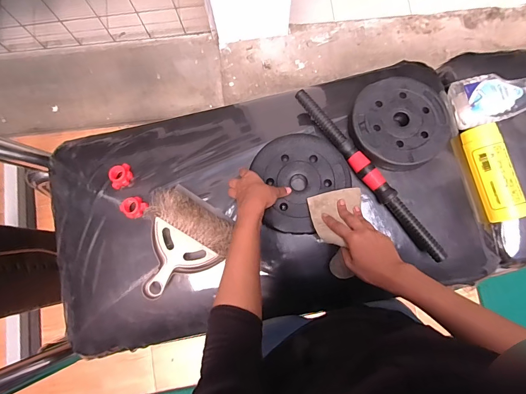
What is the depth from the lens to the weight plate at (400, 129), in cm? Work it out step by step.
Edge pixels: (349, 123), (450, 123)
True span parallel to the image plane ≈ 18.8 cm
Span in pixels = 450 - 349 = 101 px
Focal length ≈ 330 px
Distance from the camera = focal length * true span / span in pixels = 330 * 18.8 / 101 = 61.4 cm
